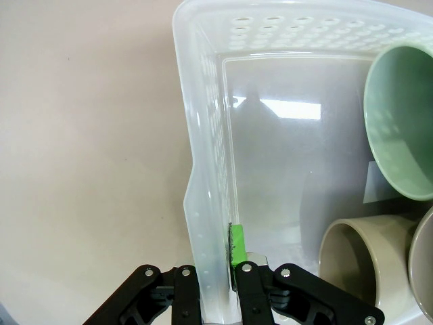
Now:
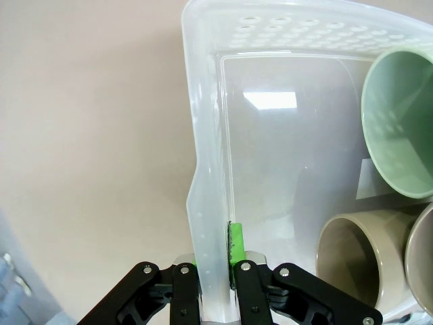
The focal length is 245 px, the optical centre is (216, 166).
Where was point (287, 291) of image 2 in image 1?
on the gripper
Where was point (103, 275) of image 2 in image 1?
[27, 284]
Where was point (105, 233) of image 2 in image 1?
[22, 248]
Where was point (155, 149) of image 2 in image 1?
[45, 184]
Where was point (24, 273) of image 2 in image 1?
out of view
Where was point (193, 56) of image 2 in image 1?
moved
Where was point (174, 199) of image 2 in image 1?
[64, 230]
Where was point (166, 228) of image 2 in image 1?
[63, 254]
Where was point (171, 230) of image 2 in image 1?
[67, 257]
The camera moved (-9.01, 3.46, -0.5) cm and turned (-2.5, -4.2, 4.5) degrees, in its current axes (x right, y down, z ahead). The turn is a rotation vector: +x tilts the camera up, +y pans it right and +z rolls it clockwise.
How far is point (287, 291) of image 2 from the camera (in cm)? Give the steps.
Match in image 1: it moves with the camera, so can't triangulate
Estimated depth ≈ 8.9 cm
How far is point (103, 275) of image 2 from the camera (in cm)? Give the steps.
Match in image 1: (27, 284)
Lens distortion: too large to triangulate
Estimated depth ≈ 27.6 cm
